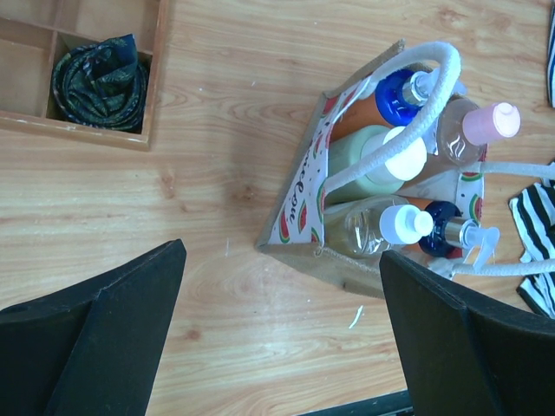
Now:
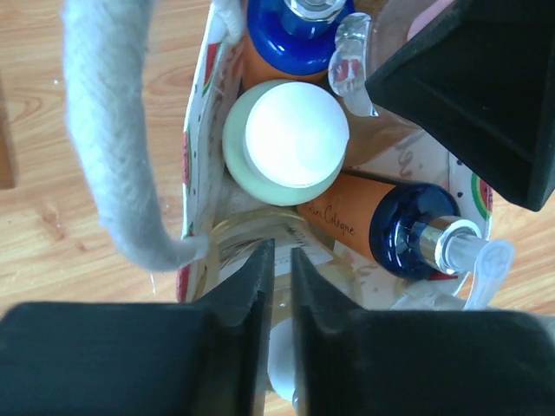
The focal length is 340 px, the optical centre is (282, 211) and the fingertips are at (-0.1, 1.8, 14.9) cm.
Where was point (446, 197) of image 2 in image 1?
[457, 211]
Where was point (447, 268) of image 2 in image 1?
[464, 243]
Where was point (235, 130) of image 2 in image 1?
[358, 146]
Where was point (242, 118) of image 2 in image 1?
[363, 140]
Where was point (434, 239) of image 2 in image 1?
[458, 227]
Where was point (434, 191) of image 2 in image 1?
[452, 206]
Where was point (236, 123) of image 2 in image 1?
[359, 142]
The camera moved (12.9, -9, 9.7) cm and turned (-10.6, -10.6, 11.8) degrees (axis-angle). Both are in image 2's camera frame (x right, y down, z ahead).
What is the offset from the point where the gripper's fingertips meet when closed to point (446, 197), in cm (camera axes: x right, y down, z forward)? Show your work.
Match in image 1: (457, 211)
Lens distortion: small
Without the rotation = (457, 211) rotated by (10.6, 10.6, -11.8) degrees = (541, 94)
Parallax in y = 94 - 197 = -103 px
Pixels from centre = 94 - 211 = -117 px
Depth = (focal length * move down - pixels from centre * move ahead) / parallax = (340 * (-9) - (-117) * 9.7) / (-103) = (-3060 - (-1134.9)) / (-103) = -1925.1 / (-103) = 18.7 cm
Right of the camera = (x - centre x) * depth / focal length = (446 - 282) * 18.7 / 340 = 9.0 cm
Down from the camera = (y - centre y) * depth / focal length = (197 - 211) * 18.7 / 340 = -0.8 cm
Offset = (right, down, depth) - fingertips = (9.0, -0.8, 18.7) - (-0.1, 1.8, 14.9) = (9.1, -2.6, 3.8) cm
Between the fingers? no
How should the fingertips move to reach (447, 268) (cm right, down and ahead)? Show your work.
Match in image 1: (464, 243)
Lens distortion: small
Without the rotation = (464, 243) rotated by (10.6, 10.6, -11.8) degrees = (554, 130)
Parallax in y = 130 - 268 = -138 px
Pixels from centre = 130 - 211 = -81 px
Depth = (focal length * move down - pixels from centre * move ahead) / parallax = (340 * (-9) - (-81) * 9.7) / (-138) = (-3060 - (-785.7)) / (-138) = -2274.3 / (-138) = 16.5 cm
Right of the camera = (x - centre x) * depth / focal length = (447 - 282) * 16.5 / 340 = 8.0 cm
Down from the camera = (y - centre y) * depth / focal length = (268 - 211) * 16.5 / 340 = 2.8 cm
Offset = (right, down, depth) - fingertips = (8.0, 2.8, 16.5) - (-0.1, 1.8, 14.9) = (8.1, 1.0, 1.6) cm
Between the fingers? no
